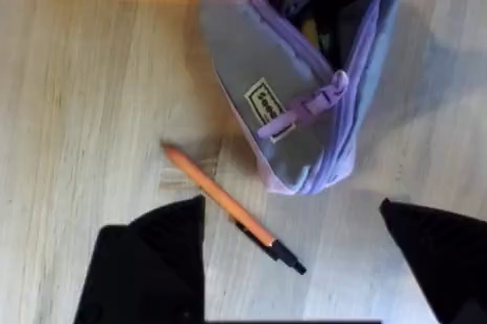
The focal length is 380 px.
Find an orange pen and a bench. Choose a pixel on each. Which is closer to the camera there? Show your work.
Orange pen: pixel (230, 208), depth ~ 30.5 cm
Bench: pixel (0, 188), depth ~ 34.3 cm
Comparison: 30.5 < 34.3
Closer: orange pen
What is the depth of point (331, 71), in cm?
22.4
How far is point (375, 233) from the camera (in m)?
0.298
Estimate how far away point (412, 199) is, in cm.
29.3
